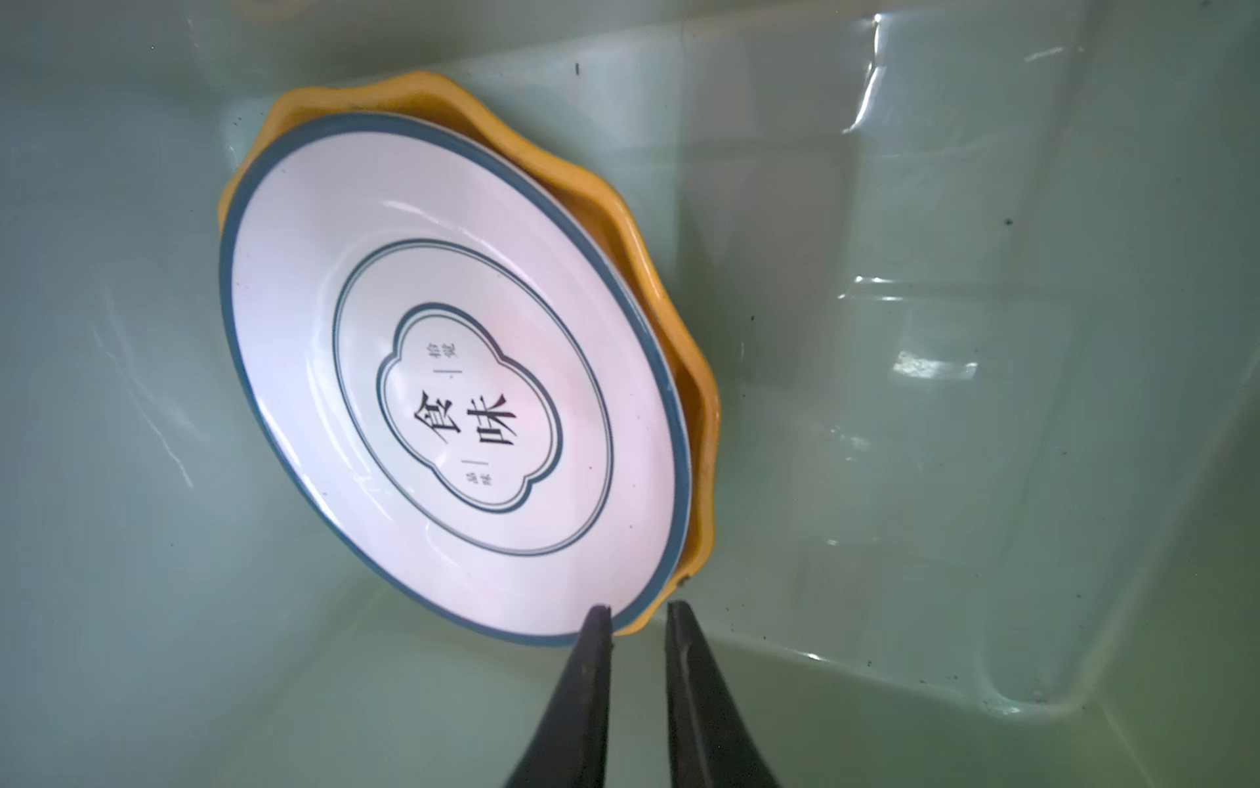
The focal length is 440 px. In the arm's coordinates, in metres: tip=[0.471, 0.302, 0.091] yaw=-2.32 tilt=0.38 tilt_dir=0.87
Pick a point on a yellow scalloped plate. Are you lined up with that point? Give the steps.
Yellow scalloped plate: at (696, 410)
Going straight down, the gripper lands at: (684, 499)
Gap right in the image ≈ 0.001 m
Gap up in the image ≈ 0.024 m
Image right, in the arm's axes = (cos(yaw), sin(yaw)) = (cos(-2.32), sin(-2.32)) = (-0.681, -0.732)
Image up, in the arm's axes = (-sin(yaw), cos(yaw)) = (0.732, -0.681)
Move = gap right * image right + gap up * image up = 0.001 * (-0.681, -0.732) + 0.024 * (0.732, -0.681) = (0.017, -0.017) m
Target = tip + move = (0.471, 0.302) + (0.017, -0.017) = (0.488, 0.285) m
Distance to move = sqrt(0.017^2 + (-0.017)^2) = 0.024 m
Lined up (within 0.02 m)? 0.024 >= 0.02, so no
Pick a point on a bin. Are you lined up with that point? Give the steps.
Bin: at (954, 342)
Going straight down, the gripper lands at: (684, 499)
Gap right in the image ≈ 0.062 m
Gap up in the image ≈ 0.042 m
Image right, in the arm's axes = (cos(yaw), sin(yaw)) = (cos(-2.32), sin(-2.32)) = (-0.681, -0.732)
Image up, in the arm's axes = (-sin(yaw), cos(yaw)) = (0.732, -0.681)
Move = gap right * image right + gap up * image up = 0.062 * (-0.681, -0.732) + 0.042 * (0.732, -0.681) = (-0.011, -0.074) m
Target = tip + move = (0.471, 0.302) + (-0.011, -0.074) = (0.460, 0.228) m
Distance to move = sqrt((-0.011)^2 + (-0.074)^2) = 0.075 m
Lined up (within 0.02 m)? 0.075 >= 0.02, so no
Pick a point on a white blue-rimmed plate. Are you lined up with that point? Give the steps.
White blue-rimmed plate: at (451, 383)
Going straight down, the gripper lands at: (684, 499)
Gap right in the image ≈ -0.088 m
Gap up in the image ≈ 0.014 m
Image right, in the arm's axes = (cos(yaw), sin(yaw)) = (cos(-2.32), sin(-2.32)) = (-0.681, -0.732)
Image up, in the arm's axes = (-sin(yaw), cos(yaw)) = (0.732, -0.681)
Move = gap right * image right + gap up * image up = -0.088 * (-0.681, -0.732) + 0.014 * (0.732, -0.681) = (0.070, 0.055) m
Target = tip + move = (0.471, 0.302) + (0.070, 0.055) = (0.541, 0.357) m
Distance to move = sqrt(0.070^2 + 0.055^2) = 0.089 m
Lined up (within 0.02 m)? 0.089 >= 0.02, so no
